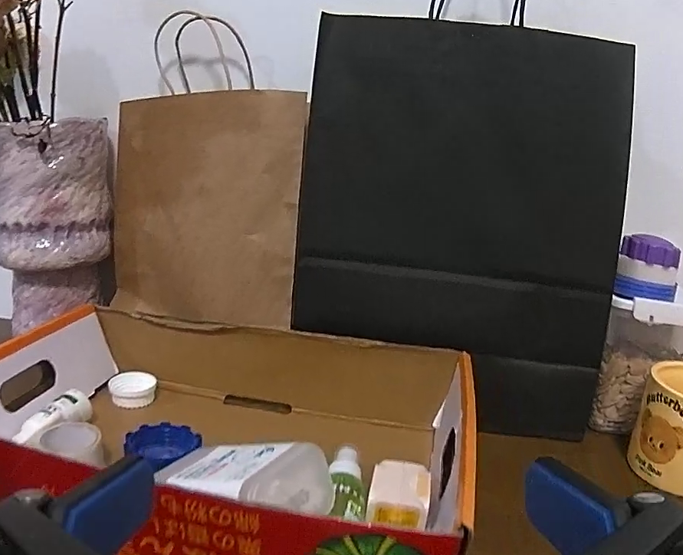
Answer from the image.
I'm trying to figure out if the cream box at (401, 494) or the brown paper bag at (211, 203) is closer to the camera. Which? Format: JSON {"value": "cream box"}
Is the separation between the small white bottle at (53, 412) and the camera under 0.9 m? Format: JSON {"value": true}
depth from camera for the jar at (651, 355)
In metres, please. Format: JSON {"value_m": 0.428}
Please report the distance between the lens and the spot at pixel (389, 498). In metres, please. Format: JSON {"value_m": 0.286}
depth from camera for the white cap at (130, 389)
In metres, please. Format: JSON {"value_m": 0.449}
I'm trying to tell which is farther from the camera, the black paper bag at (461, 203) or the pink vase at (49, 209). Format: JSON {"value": "pink vase"}
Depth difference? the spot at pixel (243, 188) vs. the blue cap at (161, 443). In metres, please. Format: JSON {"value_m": 0.150}
